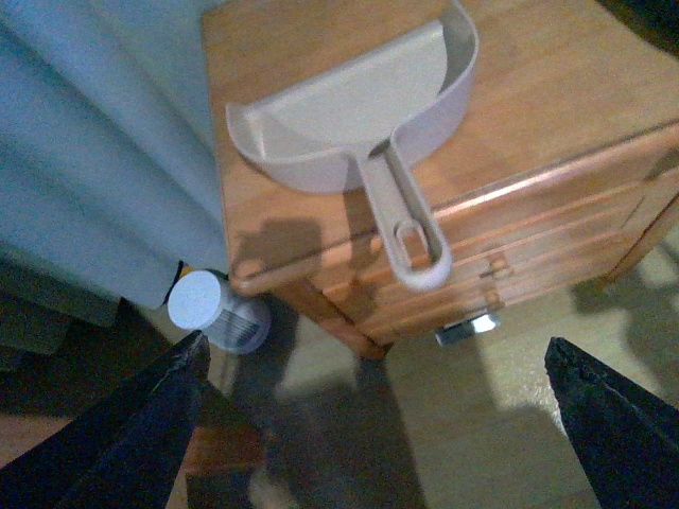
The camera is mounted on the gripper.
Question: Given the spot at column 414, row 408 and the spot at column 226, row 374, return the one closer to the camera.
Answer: The spot at column 414, row 408 is nearer.

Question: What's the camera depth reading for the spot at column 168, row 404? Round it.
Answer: Maybe 8 centimetres.

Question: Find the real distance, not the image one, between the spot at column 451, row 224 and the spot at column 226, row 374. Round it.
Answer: Roughly 69 centimetres in a straight line.

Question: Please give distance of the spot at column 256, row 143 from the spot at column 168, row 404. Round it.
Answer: I'd say 34 centimetres.

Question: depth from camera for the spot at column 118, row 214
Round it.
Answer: Its depth is about 66 centimetres.

